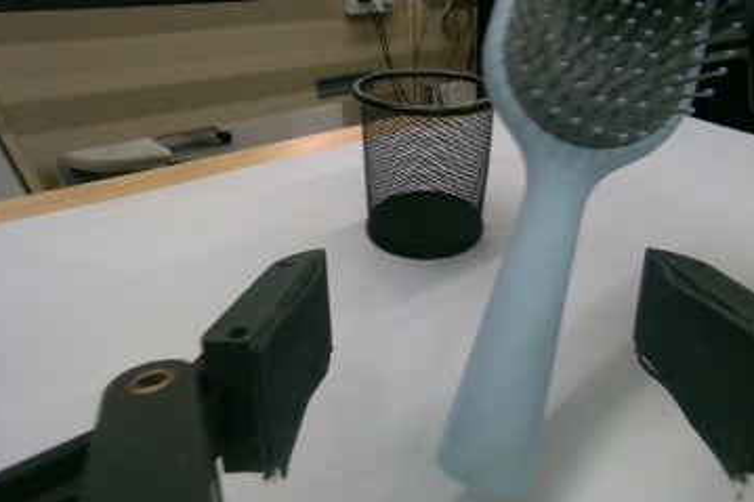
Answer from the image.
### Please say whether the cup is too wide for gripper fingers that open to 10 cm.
no

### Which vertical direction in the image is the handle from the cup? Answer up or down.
down

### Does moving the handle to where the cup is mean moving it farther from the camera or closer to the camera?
farther

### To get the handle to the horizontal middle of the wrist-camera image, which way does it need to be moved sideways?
left

